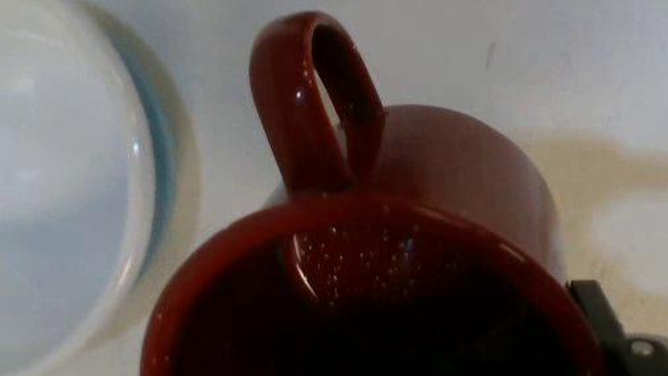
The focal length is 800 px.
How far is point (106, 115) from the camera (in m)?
0.316
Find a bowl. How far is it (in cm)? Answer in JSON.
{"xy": [66, 205], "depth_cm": 32.4}
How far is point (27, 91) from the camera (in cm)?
32.0
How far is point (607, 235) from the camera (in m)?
0.292
